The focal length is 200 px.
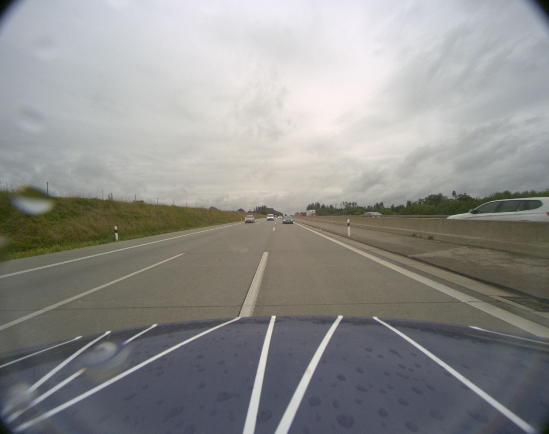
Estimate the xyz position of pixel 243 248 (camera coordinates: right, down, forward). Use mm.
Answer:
(-1590, 1608, 10132)

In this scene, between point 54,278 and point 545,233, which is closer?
point 545,233

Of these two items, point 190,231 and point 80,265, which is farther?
point 190,231

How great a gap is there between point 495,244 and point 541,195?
48.4 meters

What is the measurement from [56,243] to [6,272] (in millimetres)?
8128

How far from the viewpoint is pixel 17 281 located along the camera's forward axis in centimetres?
574

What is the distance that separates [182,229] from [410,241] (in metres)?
22.9

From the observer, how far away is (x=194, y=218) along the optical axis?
3654 centimetres

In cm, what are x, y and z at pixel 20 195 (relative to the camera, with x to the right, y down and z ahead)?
(-1886, -158, 1457)

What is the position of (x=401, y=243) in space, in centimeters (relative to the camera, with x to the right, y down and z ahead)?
(591, 123, 927)

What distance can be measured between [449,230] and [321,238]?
683 cm

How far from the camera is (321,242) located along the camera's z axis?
37.2 feet

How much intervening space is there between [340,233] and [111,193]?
2590 cm

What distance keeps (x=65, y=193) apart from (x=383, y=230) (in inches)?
1042

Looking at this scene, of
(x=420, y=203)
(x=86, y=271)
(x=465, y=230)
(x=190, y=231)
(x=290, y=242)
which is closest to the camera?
(x=86, y=271)

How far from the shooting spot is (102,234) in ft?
54.1

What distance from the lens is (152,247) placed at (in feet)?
36.9

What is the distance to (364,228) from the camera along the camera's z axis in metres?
15.2

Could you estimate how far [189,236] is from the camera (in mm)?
17167

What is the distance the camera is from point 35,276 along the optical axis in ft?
20.3

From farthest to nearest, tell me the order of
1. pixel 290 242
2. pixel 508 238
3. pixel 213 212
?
pixel 213 212 > pixel 290 242 > pixel 508 238

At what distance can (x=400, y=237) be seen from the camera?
34.3ft

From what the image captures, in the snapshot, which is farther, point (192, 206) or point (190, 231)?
point (192, 206)
